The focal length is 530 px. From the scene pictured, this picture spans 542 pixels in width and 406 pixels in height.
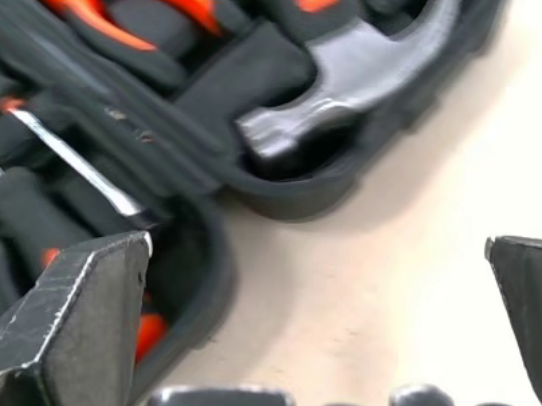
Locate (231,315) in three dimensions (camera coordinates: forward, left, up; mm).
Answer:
(174, 13, -37)

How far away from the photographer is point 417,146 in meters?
0.19

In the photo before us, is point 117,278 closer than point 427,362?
Yes

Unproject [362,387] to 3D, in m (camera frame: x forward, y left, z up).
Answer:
(0.153, -0.027, -0.055)

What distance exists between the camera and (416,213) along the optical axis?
0.18m

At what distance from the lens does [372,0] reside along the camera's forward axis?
20.0 centimetres

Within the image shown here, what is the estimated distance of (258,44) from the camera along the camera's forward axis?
19.4 cm

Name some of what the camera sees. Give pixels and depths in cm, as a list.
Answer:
- hammer [360,56]: 18.6 cm

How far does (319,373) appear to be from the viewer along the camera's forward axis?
158 mm

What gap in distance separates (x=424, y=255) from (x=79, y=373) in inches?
5.01

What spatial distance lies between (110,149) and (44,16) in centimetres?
8.5

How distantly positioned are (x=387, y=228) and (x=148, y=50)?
0.381 feet

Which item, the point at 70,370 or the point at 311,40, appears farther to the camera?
the point at 311,40

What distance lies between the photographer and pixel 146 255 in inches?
4.16

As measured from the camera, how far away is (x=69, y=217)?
0.598ft

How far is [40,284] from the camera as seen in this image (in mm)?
70

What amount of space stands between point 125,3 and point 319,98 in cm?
10.4

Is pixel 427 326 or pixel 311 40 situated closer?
pixel 427 326
